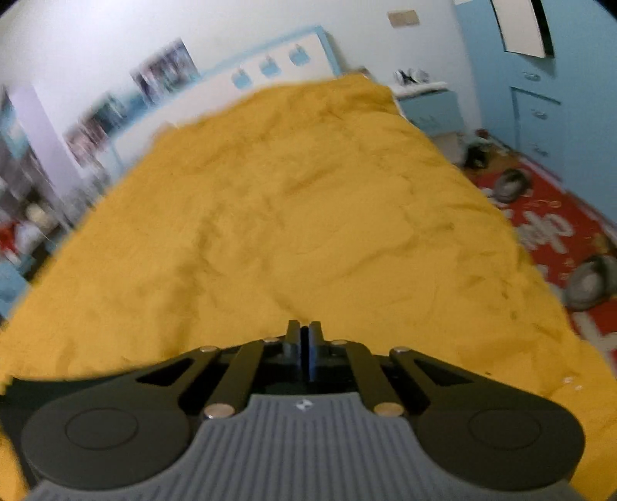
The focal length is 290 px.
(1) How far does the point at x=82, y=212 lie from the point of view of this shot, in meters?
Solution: Measured from the camera, the point at x=82, y=212 is 1.58 m away.
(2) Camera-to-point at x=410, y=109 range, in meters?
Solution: Relative to the camera, the point at x=410, y=109 sits at a depth of 1.11 m.
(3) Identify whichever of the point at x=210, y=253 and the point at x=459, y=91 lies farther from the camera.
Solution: Between the point at x=210, y=253 and the point at x=459, y=91, the object deeper in the scene is the point at x=459, y=91.
